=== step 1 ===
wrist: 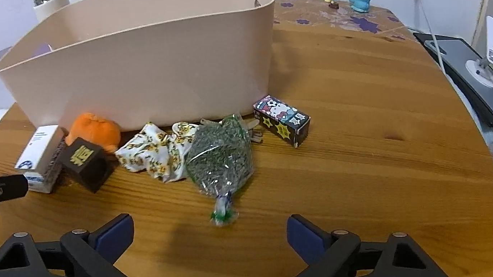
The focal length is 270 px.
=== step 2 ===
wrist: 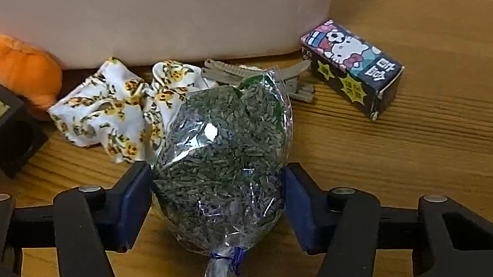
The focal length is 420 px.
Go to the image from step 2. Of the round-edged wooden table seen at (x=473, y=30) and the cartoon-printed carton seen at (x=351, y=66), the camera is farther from the round-edged wooden table.
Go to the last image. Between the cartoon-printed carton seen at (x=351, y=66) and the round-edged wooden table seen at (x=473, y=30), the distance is 11.3 cm.
